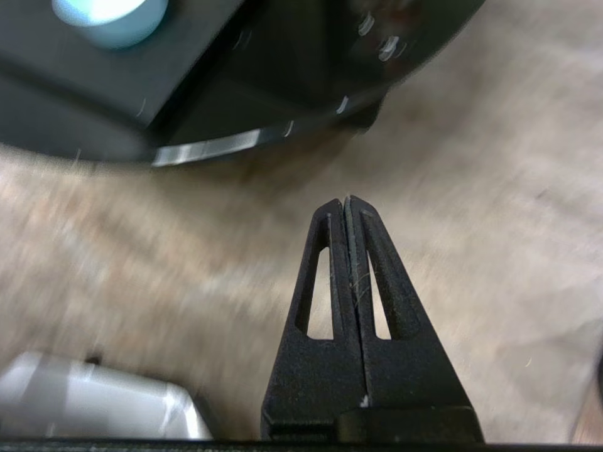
far object point (517, 295) vs point (311, 168)	point (311, 168)
far object point (32, 46) vs point (203, 241)	point (203, 241)
far object point (132, 143) vs point (252, 176)	point (252, 176)
distance from camera to point (106, 360) (centimeters)	78
3D distance between point (106, 360) and point (32, 46) (centimeters)	56
point (517, 295) to point (132, 143) straight line (centimeters)	69
